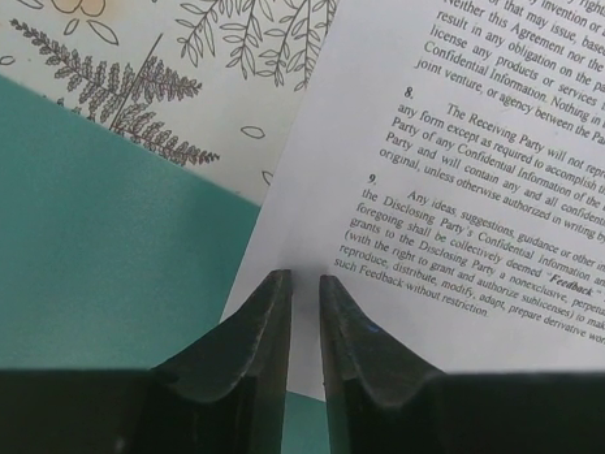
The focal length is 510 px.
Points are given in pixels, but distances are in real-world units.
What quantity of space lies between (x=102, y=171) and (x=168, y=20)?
0.04 metres

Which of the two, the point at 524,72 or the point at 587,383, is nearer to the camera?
the point at 587,383

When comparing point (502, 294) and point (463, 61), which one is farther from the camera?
point (502, 294)

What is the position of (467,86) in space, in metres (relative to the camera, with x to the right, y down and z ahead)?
(0.045, -0.039, 0.139)

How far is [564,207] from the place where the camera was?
0.493 ft

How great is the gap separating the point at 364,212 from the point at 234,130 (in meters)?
0.04

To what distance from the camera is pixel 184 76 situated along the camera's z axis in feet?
0.44

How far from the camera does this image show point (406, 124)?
14.1cm

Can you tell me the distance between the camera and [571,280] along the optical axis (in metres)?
0.16

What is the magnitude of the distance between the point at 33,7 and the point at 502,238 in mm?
143

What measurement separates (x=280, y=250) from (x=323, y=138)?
35 millimetres

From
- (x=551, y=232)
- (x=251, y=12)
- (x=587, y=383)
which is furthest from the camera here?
(x=551, y=232)

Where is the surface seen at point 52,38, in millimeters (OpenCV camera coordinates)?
(-64, -48, 130)

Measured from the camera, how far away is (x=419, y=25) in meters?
0.13

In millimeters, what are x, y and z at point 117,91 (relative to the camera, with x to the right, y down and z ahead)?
(-49, -36, 135)

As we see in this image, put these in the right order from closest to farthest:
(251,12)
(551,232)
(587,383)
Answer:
(587,383), (251,12), (551,232)

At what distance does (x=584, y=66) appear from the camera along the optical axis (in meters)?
0.14

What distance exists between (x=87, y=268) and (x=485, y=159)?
0.12 m

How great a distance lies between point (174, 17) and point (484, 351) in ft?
0.44

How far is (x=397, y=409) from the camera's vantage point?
0.04 m

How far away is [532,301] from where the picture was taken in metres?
0.16

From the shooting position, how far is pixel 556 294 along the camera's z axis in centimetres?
15.8

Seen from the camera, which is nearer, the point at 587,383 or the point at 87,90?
the point at 587,383
